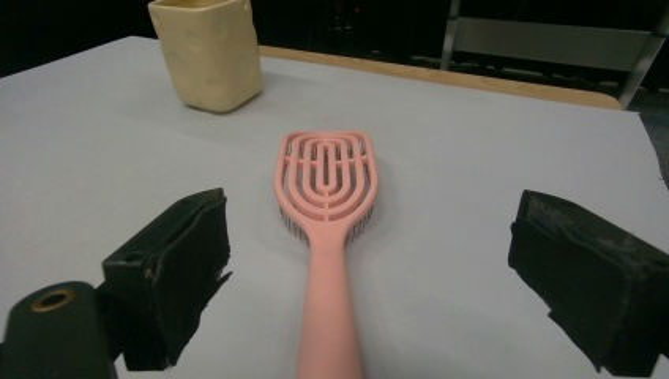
Input: What's the z-distance of the spot at pixel (150, 101) from the camera?
Output: 42.1 centimetres
Input: camera to the spot at pixel (554, 105) distance pls
Output: 38.2 centimetres
Input: Depth-wise, the spot at pixel (199, 158) or the spot at pixel (512, 210): which comes first?
Output: the spot at pixel (512, 210)
Input: Quick sanity check: the spot at pixel (612, 38) more than 300 centimetres out from the camera? Reply YES or NO.
Output: NO
Input: When you look at this picture and think about how far things are from the camera, which would you say is nearer, the spot at pixel (464, 59) or the spot at pixel (549, 207)?
Output: the spot at pixel (549, 207)
Input: Report the point-to-point distance between the spot at pixel (464, 59) and the spot at pixel (199, 158).
Output: 174.0 centimetres
Input: Measure how far the spot at pixel (150, 101) and the spot at pixel (549, 207) are from each other.
Output: 45.4 centimetres
